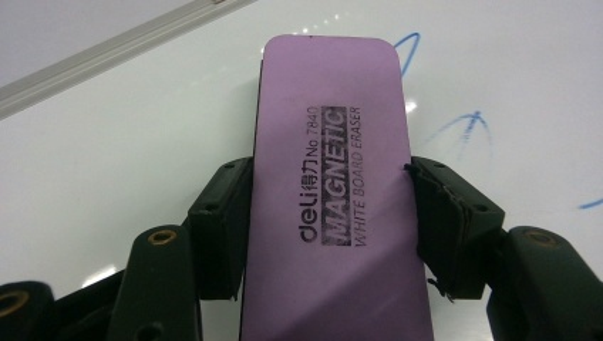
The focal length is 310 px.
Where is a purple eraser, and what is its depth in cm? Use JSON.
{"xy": [336, 287], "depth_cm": 7.8}
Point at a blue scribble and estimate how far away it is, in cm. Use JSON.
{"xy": [415, 36], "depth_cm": 15.5}
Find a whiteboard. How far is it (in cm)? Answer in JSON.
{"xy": [114, 151], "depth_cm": 13.8}
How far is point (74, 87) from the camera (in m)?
0.152
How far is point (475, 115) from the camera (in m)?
0.137
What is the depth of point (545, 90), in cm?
14.0
